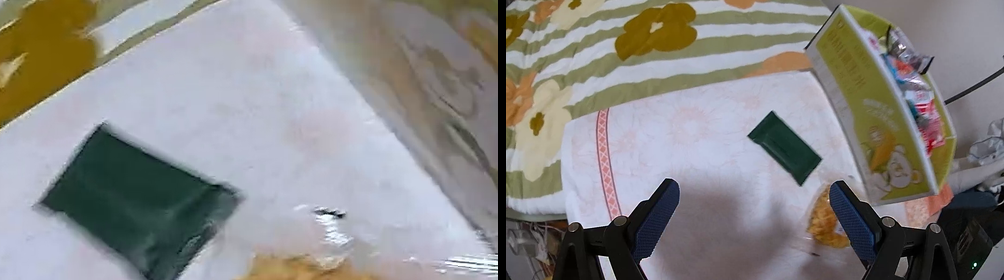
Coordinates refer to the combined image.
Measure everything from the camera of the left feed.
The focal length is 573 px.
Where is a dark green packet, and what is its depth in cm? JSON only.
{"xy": [141, 205], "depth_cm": 28.3}
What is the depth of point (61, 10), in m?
0.71
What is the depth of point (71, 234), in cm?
28.8
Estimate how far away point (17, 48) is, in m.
0.70
